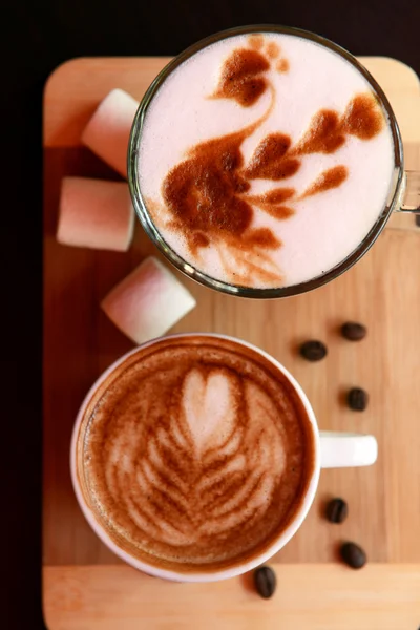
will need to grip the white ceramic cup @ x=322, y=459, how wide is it It's about 8.0 cm across.
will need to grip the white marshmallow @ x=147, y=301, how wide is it It's about 2.5 cm across.
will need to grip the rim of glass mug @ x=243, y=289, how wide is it It's about 8.8 cm across.
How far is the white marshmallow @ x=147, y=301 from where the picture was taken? Close to 37.2 cm.
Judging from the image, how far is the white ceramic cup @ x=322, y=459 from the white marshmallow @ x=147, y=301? It's about 8.4 cm.
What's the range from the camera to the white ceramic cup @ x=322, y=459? 35.4 cm or so.
